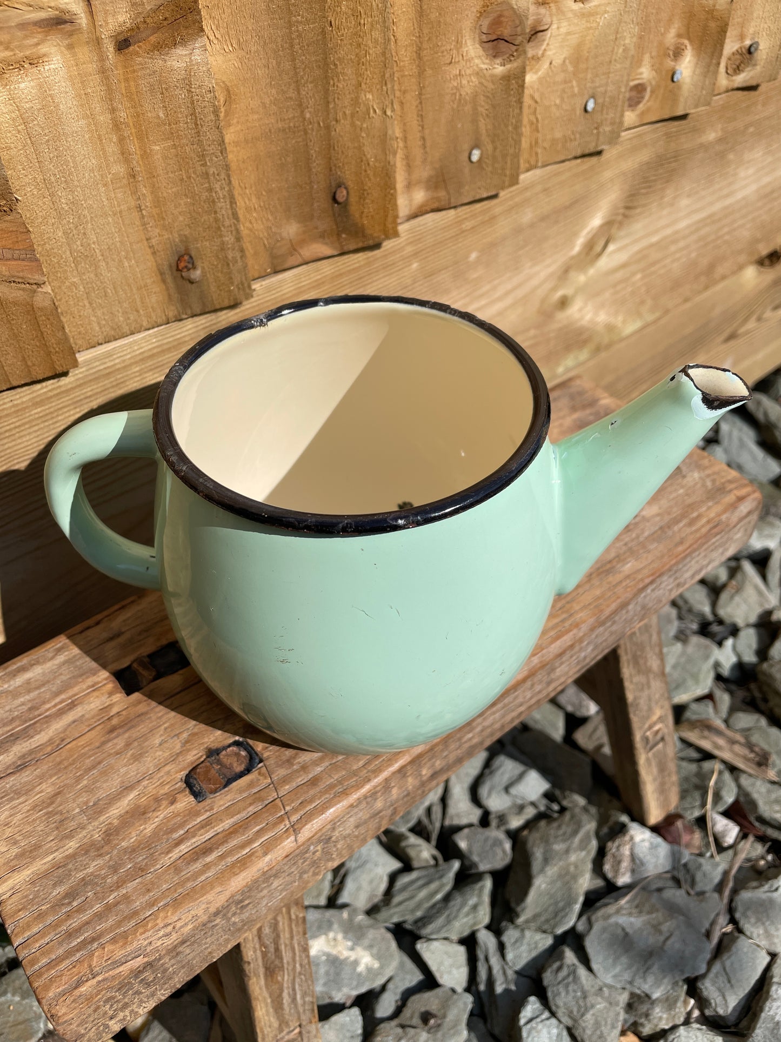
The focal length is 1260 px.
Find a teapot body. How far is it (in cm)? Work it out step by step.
Location: (358, 613)
Opposite edges: (171, 619), (549, 603)
Span in the image = √((549 - 171)² + (619 - 603)²) = 378 px
Physical span ≈ 11.6 cm
Distance = focal length · physical span / span in the image = 1260 · 11.6 / 378 = 38.7 cm
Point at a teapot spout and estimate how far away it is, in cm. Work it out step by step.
Location: (633, 458)
Opposite edges: (558, 592), (716, 369)
Span in the image = √((716 - 558)² + (592 - 369)²) = 273 px
Physical span ≈ 9.1 cm
Distance = focal length · physical span / span in the image = 1260 · 9.1 / 273 = 42.0 cm
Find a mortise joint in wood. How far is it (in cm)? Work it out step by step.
Location: (221, 769)
Opposite edges: (189, 789), (254, 749)
Span in the image = √((254 - 189)² + (789 - 749)²) = 76 px
Physical span ≈ 2.7 cm
Distance = focal length · physical span / span in the image = 1260 · 2.7 / 76 = 44.8 cm
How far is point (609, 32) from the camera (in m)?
0.542
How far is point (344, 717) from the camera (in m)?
0.395
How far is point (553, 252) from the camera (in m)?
0.630
